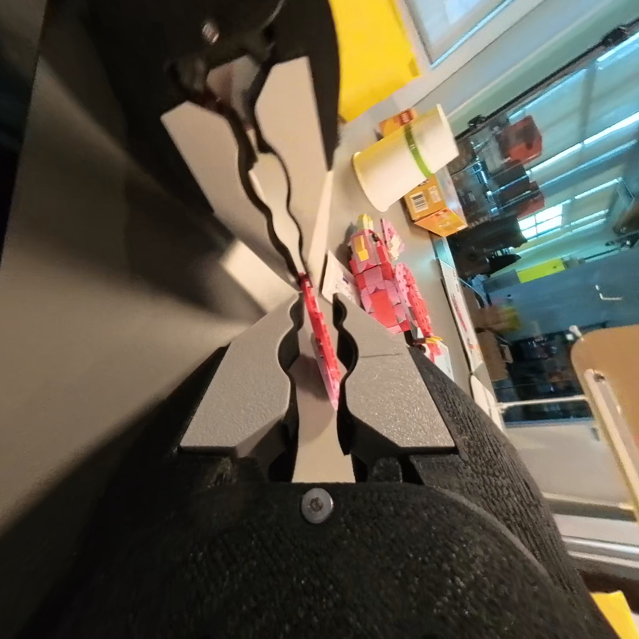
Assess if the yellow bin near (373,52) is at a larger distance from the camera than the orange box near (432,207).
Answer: No
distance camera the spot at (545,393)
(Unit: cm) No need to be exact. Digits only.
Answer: 353
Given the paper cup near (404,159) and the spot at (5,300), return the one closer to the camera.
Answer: spot at (5,300)
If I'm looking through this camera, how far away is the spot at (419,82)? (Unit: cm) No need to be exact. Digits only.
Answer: 280
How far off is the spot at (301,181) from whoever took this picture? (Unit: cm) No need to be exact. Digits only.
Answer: 13
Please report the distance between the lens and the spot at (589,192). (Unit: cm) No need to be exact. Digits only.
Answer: 457
